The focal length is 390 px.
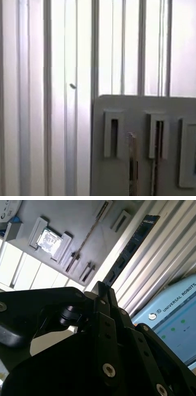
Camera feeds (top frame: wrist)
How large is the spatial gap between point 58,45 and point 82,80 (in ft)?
0.114

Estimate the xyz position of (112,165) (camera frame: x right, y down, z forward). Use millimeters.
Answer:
(12, 58, 325)

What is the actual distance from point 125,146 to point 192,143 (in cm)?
5.5

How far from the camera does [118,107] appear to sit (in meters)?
0.326

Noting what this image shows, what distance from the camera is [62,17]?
1.105 feet

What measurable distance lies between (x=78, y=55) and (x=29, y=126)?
0.240ft

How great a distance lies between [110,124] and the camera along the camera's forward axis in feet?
1.003

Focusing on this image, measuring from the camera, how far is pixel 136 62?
33.7 cm

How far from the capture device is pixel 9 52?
334 mm

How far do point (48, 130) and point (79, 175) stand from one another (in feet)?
0.154

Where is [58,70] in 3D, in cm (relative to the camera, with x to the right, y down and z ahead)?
(-3.3, -2.3, 33.5)

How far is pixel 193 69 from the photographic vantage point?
33.7cm

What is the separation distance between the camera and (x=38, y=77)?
1.097ft

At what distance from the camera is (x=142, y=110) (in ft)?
1.070

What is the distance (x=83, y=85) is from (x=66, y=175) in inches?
3.12

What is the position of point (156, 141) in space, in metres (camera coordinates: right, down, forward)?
(0.046, 0.035, 0.309)

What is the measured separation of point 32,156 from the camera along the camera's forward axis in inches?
13.10
